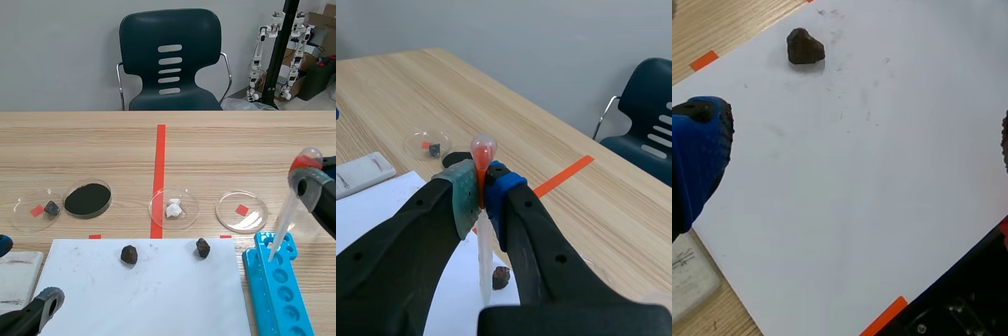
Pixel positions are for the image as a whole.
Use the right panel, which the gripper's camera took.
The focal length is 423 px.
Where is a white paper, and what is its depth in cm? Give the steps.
Pixel: (863, 124)
Edge pixels: (800, 10), (963, 255)
Apparent span = sqrt((963 - 800)**2 + (255 - 10)**2) = 294 px
Real span ~ 21.1 cm
Depth = focal length * real span / apparent span = 423 * 21.1 / 294 = 30.4 cm
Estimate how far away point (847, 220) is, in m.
0.27
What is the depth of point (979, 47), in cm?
32.7
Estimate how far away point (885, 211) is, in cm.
27.6
